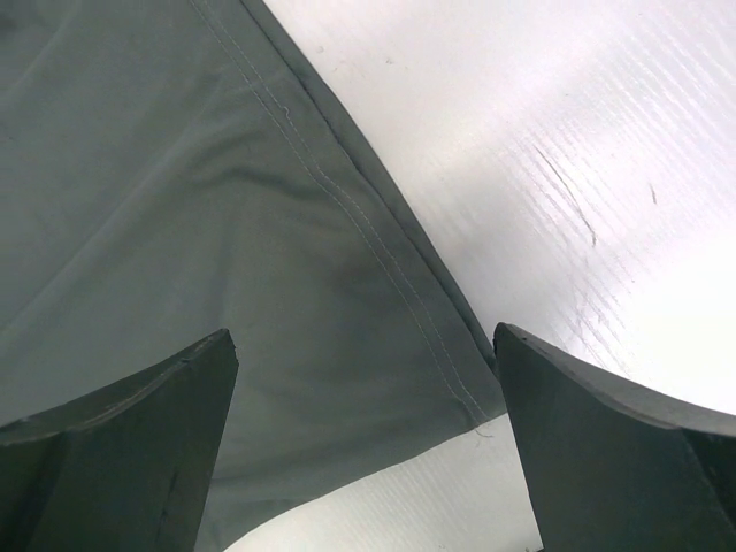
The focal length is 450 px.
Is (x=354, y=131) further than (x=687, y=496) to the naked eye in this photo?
Yes

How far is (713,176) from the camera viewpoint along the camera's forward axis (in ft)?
0.59

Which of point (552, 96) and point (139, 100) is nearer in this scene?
point (552, 96)

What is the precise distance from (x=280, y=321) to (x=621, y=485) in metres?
0.19

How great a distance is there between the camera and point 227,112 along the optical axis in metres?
0.24

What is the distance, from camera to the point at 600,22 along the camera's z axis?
0.18 m

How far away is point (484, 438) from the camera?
8.62 inches

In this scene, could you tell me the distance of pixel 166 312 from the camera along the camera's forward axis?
26.6 cm

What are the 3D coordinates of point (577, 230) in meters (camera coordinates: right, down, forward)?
(0.091, -0.022, 0.194)

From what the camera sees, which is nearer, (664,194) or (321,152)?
(664,194)

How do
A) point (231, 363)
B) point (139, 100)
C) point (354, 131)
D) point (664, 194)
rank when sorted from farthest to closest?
1. point (139, 100)
2. point (354, 131)
3. point (664, 194)
4. point (231, 363)

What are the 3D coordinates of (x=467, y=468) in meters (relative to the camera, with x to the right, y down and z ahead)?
(0.050, 0.095, 0.226)

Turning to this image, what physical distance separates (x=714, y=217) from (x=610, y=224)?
0.04 meters

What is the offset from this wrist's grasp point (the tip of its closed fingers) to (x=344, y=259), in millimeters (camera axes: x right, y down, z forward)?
(-11, -29, 77)

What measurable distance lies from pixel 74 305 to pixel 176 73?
160 millimetres

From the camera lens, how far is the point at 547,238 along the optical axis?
0.651ft

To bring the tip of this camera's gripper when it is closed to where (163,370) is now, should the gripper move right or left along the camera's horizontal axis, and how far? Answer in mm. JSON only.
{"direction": "left", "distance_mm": 47}

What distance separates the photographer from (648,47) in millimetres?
180

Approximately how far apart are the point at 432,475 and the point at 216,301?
0.497ft

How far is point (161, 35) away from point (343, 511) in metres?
0.29

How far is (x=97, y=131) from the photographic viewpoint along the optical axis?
26.9 centimetres

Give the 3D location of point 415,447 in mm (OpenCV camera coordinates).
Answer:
(24, 86, 230)

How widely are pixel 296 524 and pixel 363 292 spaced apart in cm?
15.2

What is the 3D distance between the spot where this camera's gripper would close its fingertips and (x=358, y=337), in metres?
0.08

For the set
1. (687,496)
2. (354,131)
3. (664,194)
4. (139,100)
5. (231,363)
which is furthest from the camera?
(139,100)

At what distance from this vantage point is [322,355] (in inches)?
9.34

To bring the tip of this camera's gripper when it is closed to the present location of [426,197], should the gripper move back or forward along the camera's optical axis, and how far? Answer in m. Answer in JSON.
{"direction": "forward", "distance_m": 0.062}
